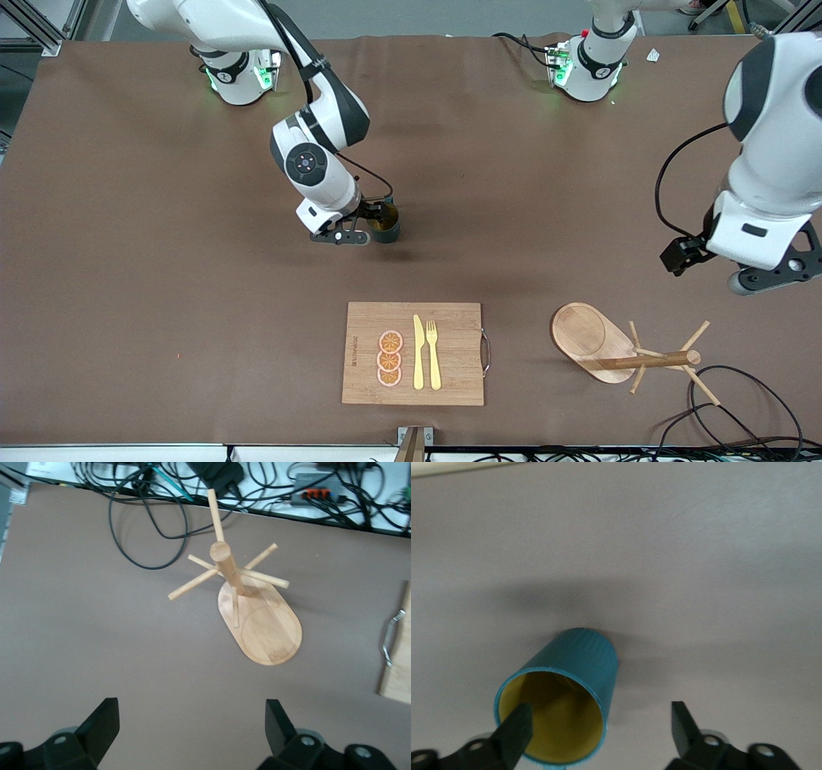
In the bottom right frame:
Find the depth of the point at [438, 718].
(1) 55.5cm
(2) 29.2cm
2
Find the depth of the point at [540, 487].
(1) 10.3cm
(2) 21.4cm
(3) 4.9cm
2
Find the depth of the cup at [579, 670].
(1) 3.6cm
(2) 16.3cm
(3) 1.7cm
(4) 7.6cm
2
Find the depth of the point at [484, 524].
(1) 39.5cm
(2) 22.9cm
2
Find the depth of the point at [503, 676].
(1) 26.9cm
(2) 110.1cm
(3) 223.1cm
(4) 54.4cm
1
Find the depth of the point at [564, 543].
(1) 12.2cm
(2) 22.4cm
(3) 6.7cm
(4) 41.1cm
2
